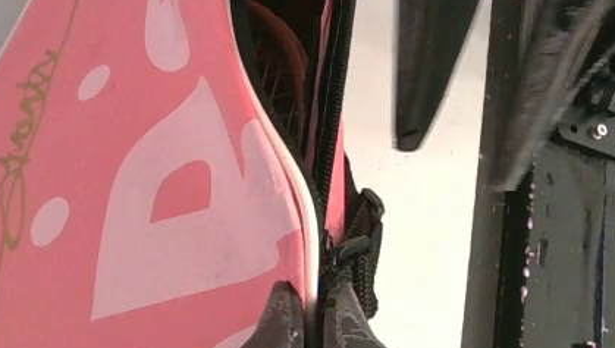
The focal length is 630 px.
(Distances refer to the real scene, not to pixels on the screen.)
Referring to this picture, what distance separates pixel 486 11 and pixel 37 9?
0.984 feet

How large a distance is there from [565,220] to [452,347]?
0.412 feet

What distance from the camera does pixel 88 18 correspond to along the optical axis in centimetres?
27.9

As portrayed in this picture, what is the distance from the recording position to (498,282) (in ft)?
1.33

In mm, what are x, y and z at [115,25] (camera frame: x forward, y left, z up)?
(260, 77, 59)

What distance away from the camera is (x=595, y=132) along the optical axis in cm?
44.3

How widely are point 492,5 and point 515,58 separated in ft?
0.14

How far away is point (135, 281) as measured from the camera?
0.601 ft

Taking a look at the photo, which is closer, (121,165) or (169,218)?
(169,218)

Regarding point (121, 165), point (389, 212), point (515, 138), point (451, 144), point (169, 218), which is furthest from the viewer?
point (451, 144)

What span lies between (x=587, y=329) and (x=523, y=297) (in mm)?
53

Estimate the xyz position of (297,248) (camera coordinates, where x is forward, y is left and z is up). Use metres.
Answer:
(0.140, 0.002, -0.017)

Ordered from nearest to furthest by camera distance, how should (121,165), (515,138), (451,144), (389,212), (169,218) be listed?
(515,138) → (169,218) → (121,165) → (389,212) → (451,144)

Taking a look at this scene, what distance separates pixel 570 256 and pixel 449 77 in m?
0.31

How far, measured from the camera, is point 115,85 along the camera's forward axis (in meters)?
0.24

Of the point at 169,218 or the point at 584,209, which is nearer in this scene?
the point at 169,218

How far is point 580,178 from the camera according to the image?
0.44m

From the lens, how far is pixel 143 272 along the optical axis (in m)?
0.18

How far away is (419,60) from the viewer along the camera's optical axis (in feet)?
0.46

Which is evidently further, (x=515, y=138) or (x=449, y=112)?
(x=449, y=112)

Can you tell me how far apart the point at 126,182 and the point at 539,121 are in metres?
0.13

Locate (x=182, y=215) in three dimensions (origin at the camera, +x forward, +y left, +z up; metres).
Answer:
(0.184, 0.036, -0.012)

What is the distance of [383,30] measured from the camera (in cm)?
42.1
